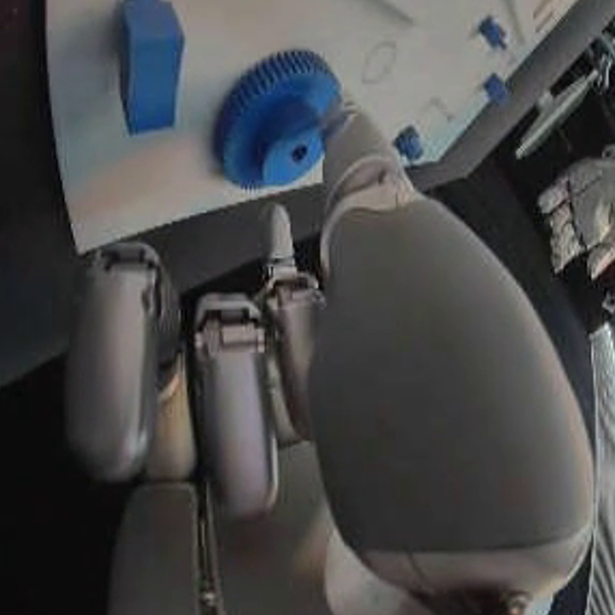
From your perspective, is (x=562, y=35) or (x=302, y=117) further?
(x=562, y=35)

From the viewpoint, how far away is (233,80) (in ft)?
0.311

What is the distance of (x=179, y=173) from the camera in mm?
120

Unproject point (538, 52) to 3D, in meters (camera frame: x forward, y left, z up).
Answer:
(0.220, -0.278, 0.248)

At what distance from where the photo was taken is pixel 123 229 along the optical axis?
12.2 centimetres

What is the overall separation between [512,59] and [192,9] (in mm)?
315

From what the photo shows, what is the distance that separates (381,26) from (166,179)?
0.115 metres

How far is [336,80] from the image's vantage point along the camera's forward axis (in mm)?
106

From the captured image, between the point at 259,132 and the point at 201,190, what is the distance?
1.84 inches

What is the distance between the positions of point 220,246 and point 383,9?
0.542 ft

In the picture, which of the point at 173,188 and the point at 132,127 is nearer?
the point at 132,127

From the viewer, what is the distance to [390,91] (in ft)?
0.511

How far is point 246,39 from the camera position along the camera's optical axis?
3.26 inches

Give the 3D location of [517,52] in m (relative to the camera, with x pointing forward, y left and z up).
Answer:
(0.193, -0.207, 0.205)

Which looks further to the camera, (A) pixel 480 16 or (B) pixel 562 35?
(B) pixel 562 35

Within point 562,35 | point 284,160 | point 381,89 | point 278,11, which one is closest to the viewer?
point 278,11

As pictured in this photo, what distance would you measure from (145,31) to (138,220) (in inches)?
3.70

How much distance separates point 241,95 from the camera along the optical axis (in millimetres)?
96

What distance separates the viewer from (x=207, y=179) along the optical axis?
13.4 centimetres

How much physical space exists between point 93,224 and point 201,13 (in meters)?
0.084

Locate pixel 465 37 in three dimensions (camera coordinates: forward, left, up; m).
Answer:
(0.141, -0.104, 0.147)

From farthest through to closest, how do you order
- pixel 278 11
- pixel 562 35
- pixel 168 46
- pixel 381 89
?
pixel 562 35 > pixel 381 89 > pixel 278 11 > pixel 168 46

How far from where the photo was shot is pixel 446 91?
19.5 cm
